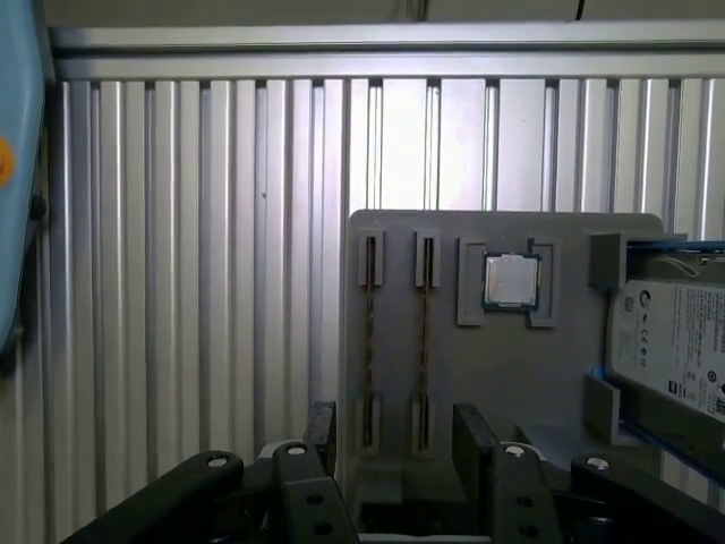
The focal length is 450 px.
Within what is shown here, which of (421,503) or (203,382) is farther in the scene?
(203,382)

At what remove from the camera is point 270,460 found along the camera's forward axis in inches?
4.40

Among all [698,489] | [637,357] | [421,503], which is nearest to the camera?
[637,357]

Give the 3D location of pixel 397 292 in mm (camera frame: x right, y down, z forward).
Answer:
(23, 11, 299)

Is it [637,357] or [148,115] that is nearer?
[637,357]

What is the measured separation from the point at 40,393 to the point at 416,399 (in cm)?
27.5

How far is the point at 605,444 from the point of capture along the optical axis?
297 millimetres

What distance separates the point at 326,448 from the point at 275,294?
0.20 m

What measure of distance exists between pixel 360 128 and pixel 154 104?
14.9 cm

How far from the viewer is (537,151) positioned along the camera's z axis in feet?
0.98

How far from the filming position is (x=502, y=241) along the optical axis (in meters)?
0.29

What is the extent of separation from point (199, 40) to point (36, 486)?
13.60 inches

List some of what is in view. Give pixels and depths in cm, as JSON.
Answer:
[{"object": "ram", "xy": [425, 328], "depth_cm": 29.6}, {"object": "gray holder", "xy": [509, 375], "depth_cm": 29.9}]

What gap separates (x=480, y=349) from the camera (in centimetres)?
29.9

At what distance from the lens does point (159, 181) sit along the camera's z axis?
31.5 centimetres

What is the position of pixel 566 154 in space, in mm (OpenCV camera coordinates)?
(136, -81, 297)

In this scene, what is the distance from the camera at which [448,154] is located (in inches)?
11.87

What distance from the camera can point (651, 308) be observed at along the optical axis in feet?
0.80
